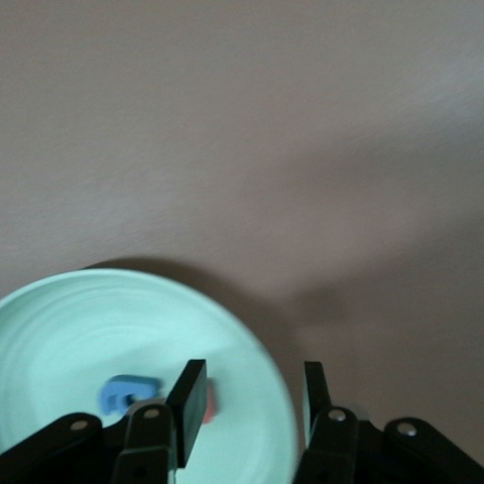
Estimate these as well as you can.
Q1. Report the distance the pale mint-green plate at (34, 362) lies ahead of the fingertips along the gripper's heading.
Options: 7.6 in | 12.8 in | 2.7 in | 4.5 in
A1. 2.7 in

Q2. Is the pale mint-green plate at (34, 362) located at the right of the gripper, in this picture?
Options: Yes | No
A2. No

